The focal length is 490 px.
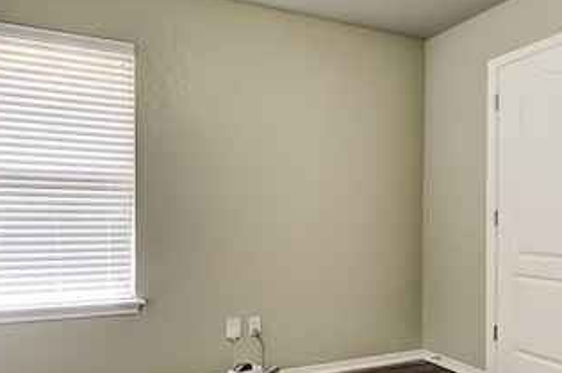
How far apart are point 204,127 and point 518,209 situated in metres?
2.04

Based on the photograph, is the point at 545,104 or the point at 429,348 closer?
the point at 545,104

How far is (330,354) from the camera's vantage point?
3432 millimetres

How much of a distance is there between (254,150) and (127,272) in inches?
43.8

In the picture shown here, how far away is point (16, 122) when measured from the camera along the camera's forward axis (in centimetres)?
274

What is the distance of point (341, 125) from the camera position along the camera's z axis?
11.9ft

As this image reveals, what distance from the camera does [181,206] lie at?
120 inches

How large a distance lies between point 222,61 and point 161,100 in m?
0.48

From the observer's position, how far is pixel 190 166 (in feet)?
10.2

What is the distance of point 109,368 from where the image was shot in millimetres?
2797

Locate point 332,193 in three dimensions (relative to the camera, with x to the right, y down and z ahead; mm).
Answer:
(375, 66, 3546)

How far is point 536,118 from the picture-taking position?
3013mm

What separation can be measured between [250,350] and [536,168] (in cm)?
213

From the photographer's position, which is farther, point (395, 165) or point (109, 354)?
point (395, 165)

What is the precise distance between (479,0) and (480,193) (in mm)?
1252

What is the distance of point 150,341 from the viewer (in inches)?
114

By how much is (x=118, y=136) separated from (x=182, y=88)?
0.50 metres

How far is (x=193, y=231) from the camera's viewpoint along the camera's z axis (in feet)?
10.1

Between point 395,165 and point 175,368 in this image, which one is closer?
point 175,368

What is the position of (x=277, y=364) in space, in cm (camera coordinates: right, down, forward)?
(-2, 122, 324)

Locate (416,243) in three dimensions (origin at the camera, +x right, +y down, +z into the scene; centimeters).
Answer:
(106, 46, 381)
